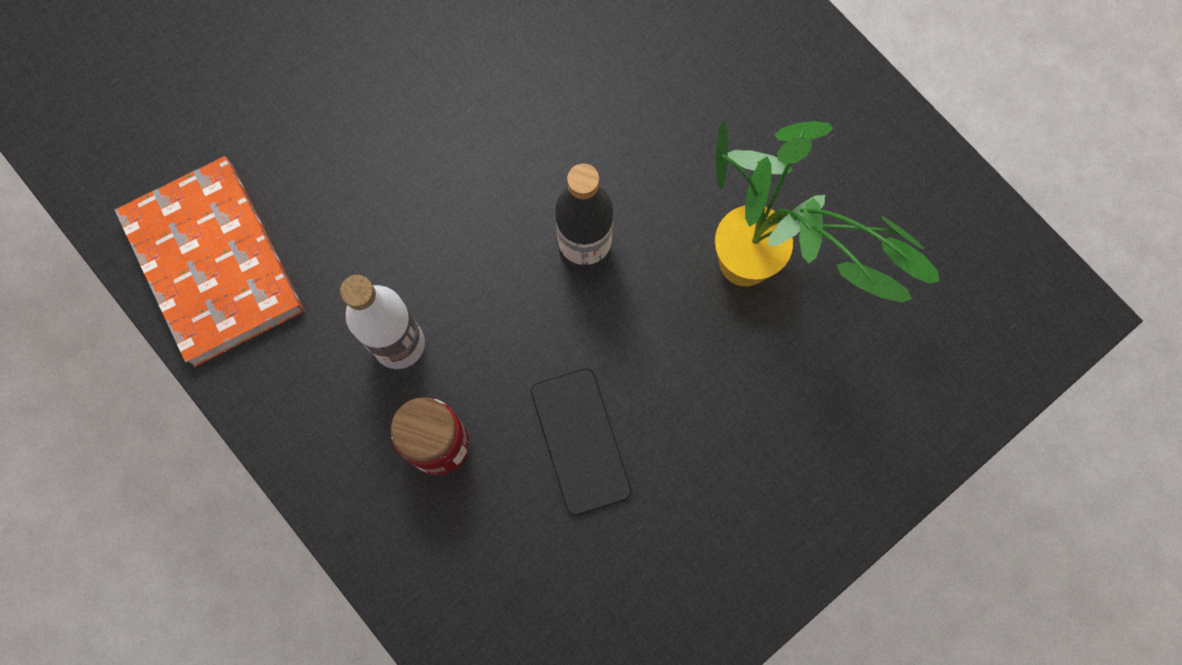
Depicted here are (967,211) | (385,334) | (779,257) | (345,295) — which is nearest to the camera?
(345,295)

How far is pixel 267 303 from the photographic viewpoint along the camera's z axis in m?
1.27

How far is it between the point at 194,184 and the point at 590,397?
51.4 centimetres

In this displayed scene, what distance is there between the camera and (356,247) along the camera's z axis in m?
1.31

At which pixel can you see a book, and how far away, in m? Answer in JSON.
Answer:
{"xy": [209, 261], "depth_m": 1.277}

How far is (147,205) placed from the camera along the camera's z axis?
4.240ft

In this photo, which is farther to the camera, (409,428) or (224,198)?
(224,198)

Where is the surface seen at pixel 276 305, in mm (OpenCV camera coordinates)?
(-350, -30, 1266)

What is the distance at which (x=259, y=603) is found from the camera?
1.97 metres

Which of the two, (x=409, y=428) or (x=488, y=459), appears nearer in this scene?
(x=409, y=428)

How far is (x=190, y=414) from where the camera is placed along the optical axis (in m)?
2.04

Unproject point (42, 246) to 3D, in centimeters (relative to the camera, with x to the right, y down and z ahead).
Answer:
(-102.0, -16.1, 211.5)

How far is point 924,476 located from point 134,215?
933 mm

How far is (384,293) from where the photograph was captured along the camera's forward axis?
3.697ft

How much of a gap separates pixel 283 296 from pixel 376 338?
0.19 m

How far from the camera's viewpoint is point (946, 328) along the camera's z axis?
1.29 metres

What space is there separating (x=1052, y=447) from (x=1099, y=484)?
101 millimetres

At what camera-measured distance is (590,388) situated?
126.4 centimetres
